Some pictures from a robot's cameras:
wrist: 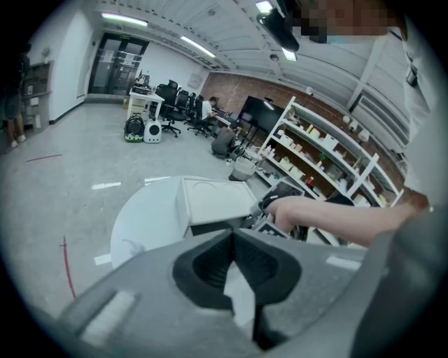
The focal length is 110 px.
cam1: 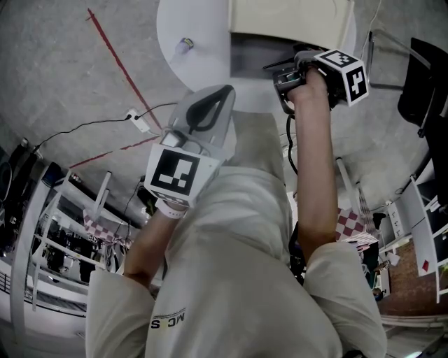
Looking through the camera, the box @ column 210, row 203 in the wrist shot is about 28.0 centimetres away.
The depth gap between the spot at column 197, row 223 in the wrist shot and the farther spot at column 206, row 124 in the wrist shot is 281.9 centimetres.
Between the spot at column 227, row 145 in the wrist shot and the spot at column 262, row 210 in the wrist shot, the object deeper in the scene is the spot at column 227, row 145 in the wrist shot.
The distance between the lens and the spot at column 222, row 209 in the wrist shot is 28.3 centimetres.
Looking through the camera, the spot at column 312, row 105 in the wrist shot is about 194.6 centimetres away.
